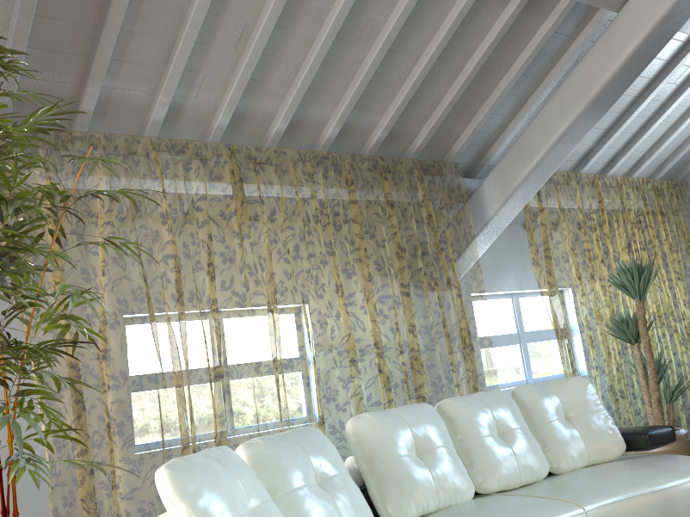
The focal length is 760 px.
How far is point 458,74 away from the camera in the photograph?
5.53m

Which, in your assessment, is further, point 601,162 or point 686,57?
point 601,162

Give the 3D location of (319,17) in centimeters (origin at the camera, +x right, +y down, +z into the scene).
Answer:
(-15, -146, 462)

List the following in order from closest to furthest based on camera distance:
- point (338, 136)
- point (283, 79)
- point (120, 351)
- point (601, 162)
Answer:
point (283, 79) → point (338, 136) → point (601, 162) → point (120, 351)

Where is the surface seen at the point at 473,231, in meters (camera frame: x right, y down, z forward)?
(1.88, -0.39, 11.06)

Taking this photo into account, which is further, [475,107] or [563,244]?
[563,244]

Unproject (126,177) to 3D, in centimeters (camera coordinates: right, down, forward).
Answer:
(-267, -100, 950)

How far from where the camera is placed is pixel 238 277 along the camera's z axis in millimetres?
10174

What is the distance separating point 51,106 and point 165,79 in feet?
5.29

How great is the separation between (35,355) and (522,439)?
6.62ft

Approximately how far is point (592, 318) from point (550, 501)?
35.0ft

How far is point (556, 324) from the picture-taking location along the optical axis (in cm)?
1702

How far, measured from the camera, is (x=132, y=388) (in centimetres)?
940

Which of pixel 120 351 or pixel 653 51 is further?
pixel 120 351

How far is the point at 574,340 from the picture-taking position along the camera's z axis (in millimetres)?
12319

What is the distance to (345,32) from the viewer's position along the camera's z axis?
4796 mm

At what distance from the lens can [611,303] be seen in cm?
1750

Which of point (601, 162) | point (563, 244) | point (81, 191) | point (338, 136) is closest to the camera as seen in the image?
point (338, 136)

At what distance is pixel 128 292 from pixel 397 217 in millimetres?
3939

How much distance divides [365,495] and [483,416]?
0.67 m

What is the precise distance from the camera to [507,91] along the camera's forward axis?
5.80 m

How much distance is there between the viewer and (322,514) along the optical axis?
250 cm

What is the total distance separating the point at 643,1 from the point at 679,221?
17525mm
